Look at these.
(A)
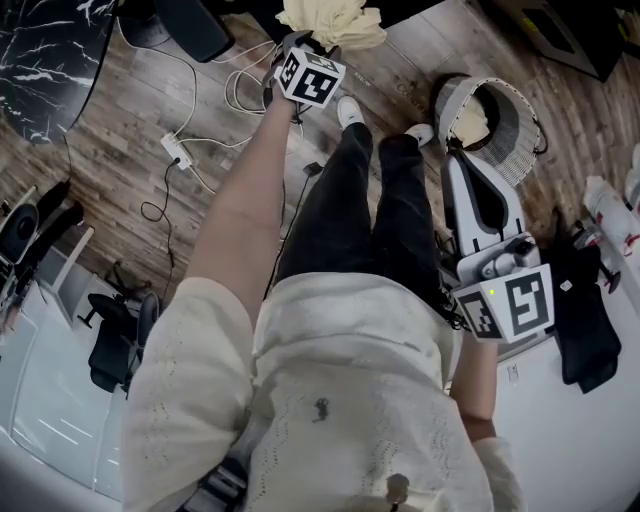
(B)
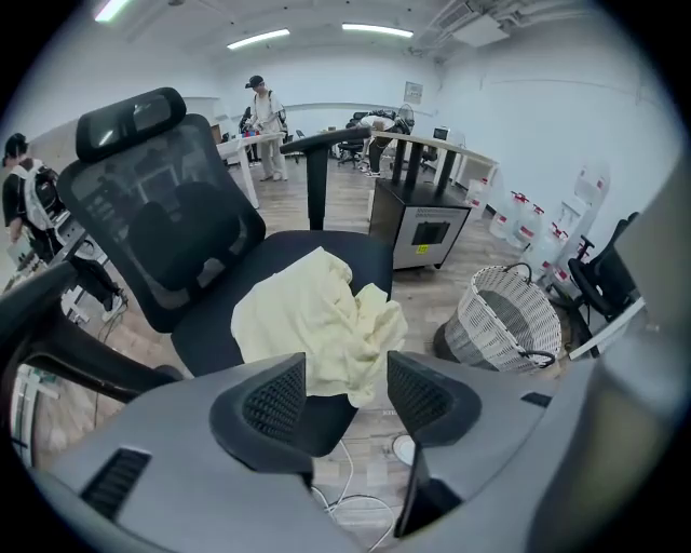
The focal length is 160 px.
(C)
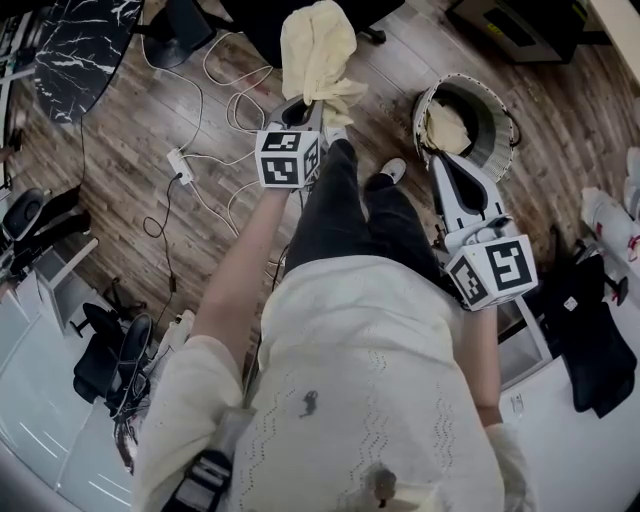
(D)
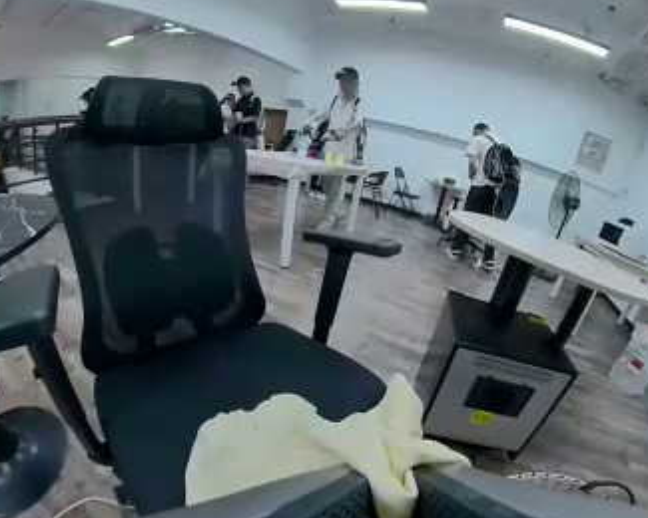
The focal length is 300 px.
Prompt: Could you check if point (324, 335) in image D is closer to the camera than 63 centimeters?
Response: no

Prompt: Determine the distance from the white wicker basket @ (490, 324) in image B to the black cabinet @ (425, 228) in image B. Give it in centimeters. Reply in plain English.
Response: 58.9 centimeters

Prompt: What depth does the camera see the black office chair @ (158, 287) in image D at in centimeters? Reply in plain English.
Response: Roughly 76.2 centimeters.

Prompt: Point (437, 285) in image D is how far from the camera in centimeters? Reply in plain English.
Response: Depth: 272.1 centimeters.

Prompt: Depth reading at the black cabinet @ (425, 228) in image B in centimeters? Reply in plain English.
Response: It's roughly 82.8 centimeters from the lens.

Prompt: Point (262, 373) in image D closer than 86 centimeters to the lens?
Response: yes

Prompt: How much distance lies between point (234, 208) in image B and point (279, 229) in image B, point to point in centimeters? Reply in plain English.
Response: Roughly 112.6 centimeters in a straight line.

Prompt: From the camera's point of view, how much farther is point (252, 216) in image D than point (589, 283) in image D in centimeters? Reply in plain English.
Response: 318.0 centimeters farther.

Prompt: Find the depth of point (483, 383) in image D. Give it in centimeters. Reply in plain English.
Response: About 85.0 centimeters.

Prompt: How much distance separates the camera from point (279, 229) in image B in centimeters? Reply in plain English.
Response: The camera is 154.6 centimeters from point (279, 229) in image B.

